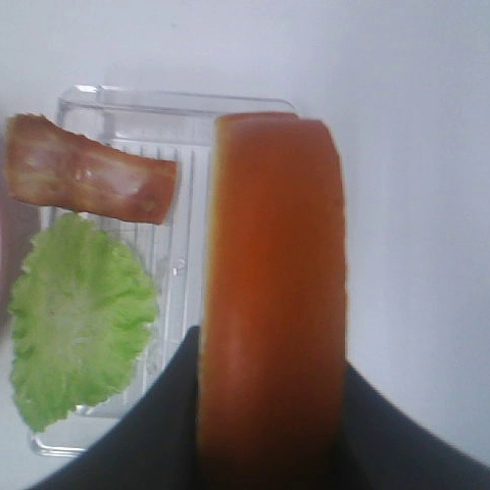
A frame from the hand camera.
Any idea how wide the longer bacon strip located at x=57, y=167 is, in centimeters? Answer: roughly 4.1 centimeters
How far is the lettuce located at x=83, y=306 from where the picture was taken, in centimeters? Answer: roughly 30.0 centimeters
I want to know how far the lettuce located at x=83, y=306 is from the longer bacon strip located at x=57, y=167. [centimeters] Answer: roughly 8.3 centimeters
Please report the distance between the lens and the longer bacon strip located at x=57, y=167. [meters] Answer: roughly 0.270 meters
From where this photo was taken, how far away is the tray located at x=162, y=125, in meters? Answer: roughly 0.324 meters
